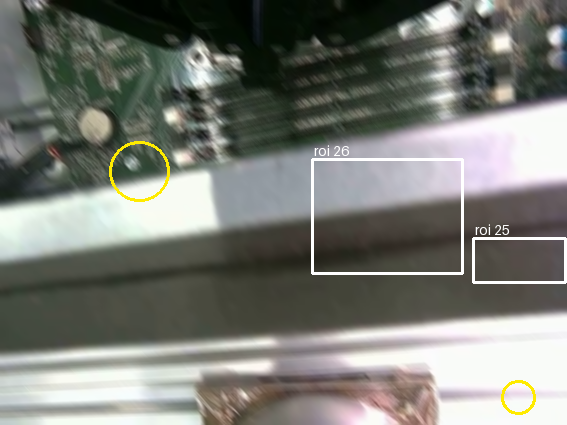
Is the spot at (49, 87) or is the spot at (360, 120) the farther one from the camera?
I think the spot at (49, 87).
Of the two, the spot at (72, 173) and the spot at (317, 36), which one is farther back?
It would be the spot at (72, 173).
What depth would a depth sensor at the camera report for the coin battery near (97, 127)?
The depth is 195 mm.
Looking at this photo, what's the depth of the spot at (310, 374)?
233 mm or so.
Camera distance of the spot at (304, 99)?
The spot at (304, 99) sits about 177 mm away.
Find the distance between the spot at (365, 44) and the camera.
About 167 mm.
